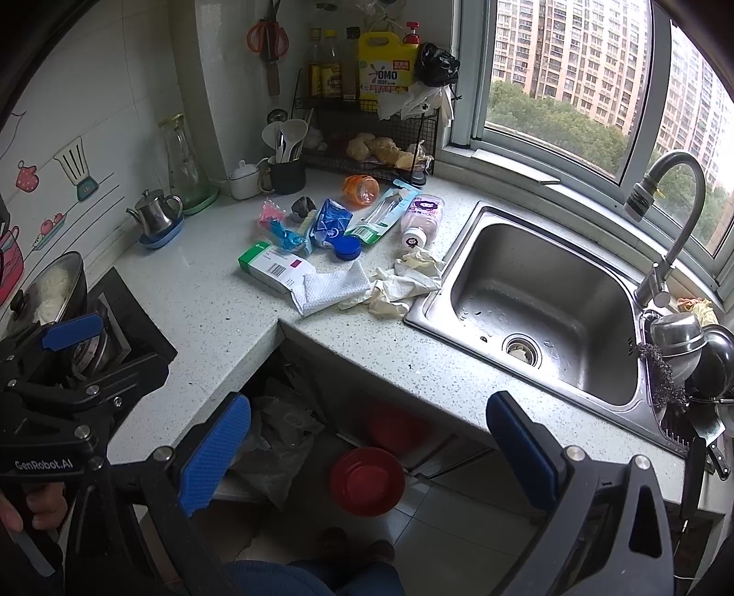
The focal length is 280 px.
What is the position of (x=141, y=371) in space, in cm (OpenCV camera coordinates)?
(-10.1, 2.7, 9.1)

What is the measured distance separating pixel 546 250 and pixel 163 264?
822 millimetres

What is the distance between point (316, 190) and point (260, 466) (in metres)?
0.797

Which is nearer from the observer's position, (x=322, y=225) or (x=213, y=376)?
(x=213, y=376)

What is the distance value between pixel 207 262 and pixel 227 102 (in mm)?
401

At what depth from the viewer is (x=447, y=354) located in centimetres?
33.6

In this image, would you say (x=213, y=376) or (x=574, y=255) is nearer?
(x=213, y=376)

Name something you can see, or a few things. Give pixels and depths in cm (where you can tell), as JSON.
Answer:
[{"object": "orange bottle", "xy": [362, 188], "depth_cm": 50.9}, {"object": "tap", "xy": [688, 231]}, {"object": "white-purple bottle", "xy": [421, 214], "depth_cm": 43.8}, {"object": "white cloth", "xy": [332, 286], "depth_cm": 40.2}, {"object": "steel sink", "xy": [545, 302], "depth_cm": 59.4}, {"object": "red bin", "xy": [367, 479], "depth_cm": 82.2}]

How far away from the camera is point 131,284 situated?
1.398ft

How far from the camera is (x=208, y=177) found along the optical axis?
2.017 feet

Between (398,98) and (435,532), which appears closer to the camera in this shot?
(398,98)

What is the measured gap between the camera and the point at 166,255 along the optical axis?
479 mm

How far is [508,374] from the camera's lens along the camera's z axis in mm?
314

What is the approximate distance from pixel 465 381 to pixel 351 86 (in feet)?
2.199

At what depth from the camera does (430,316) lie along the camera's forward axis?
0.372m

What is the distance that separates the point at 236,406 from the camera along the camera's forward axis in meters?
0.092

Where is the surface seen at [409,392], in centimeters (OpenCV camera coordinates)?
(4.6, 9.2, 30.8)

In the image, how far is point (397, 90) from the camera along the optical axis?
46.3cm
